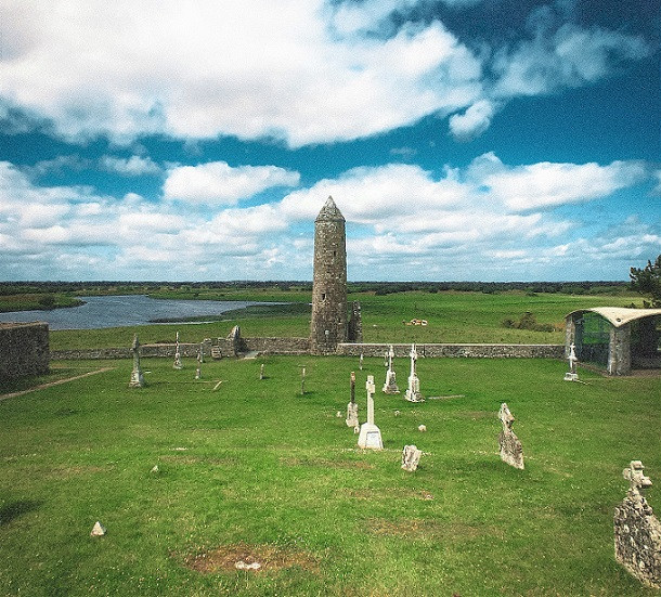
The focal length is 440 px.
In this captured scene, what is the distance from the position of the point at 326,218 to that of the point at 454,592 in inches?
1156

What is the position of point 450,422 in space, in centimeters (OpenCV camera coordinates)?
(436, 450, 1609)

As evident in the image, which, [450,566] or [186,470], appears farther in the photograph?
[186,470]

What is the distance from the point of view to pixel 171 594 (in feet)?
22.0

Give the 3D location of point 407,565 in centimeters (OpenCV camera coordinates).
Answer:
(127, 438, 727)

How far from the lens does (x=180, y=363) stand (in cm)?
2862

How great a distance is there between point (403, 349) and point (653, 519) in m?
26.1

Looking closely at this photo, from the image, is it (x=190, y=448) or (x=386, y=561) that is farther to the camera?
(x=190, y=448)

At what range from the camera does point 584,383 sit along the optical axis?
23.3m

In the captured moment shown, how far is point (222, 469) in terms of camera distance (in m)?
11.0

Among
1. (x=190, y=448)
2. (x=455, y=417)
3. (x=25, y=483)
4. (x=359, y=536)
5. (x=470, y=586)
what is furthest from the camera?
(x=455, y=417)

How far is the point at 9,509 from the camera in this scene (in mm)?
9000

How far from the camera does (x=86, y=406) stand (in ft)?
61.2

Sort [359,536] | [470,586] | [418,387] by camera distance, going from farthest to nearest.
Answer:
1. [418,387]
2. [359,536]
3. [470,586]

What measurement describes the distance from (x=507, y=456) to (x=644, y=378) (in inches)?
715

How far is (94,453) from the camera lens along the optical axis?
40.7 feet

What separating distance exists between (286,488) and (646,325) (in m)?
30.5

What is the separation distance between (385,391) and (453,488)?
11.4 meters

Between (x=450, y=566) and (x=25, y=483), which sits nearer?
(x=450, y=566)

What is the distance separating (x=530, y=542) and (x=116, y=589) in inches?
272

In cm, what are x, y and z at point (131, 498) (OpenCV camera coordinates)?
(-425, 429, 945)

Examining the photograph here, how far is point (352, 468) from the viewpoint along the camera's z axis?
11.2 metres

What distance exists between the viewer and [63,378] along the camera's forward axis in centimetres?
2522
